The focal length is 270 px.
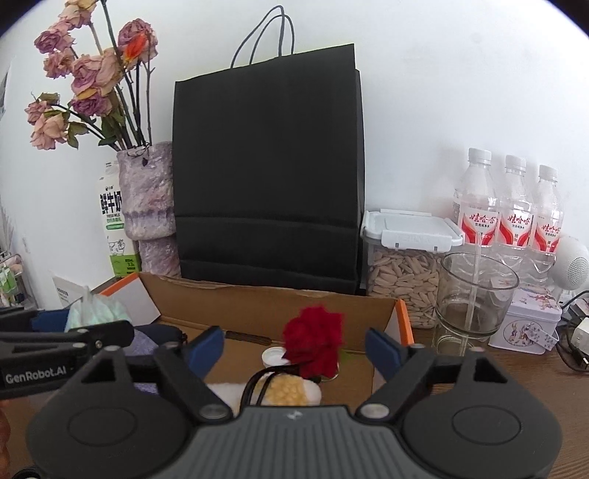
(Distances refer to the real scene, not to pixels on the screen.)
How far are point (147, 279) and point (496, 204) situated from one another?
46.6 cm

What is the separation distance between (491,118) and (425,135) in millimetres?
112

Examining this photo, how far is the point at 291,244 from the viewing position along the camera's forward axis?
1.049 ft

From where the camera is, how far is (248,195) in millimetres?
317

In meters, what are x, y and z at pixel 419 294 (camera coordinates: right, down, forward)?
(0.143, 0.033, 0.293)

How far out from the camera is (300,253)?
32.0 cm

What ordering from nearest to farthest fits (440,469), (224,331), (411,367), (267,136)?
(440,469) < (411,367) < (267,136) < (224,331)

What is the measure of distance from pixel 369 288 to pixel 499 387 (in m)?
0.260

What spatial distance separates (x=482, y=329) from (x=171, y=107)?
56.6 centimetres

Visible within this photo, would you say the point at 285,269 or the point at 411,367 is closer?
the point at 411,367

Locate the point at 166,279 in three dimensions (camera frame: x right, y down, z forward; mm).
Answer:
(-162, 17, 314)

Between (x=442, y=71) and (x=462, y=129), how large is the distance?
0.090m

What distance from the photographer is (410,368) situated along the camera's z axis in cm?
7.5

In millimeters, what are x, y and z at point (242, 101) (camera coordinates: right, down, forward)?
(-64, -195, 278)

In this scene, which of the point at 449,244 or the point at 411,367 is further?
the point at 449,244

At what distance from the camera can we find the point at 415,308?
0.303 m

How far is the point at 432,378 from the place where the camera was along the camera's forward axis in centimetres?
7.7

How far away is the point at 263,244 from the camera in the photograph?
0.334m

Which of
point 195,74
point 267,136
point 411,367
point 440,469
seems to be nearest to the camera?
point 440,469

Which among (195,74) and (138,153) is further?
(195,74)

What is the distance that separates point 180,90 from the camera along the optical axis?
29.3cm

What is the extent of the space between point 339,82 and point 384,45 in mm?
163

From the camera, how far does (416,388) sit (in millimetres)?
65
